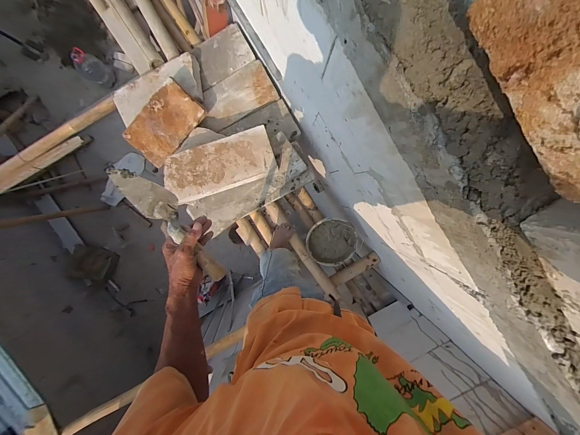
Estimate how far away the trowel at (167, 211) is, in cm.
48.5
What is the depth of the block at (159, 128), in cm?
111.5
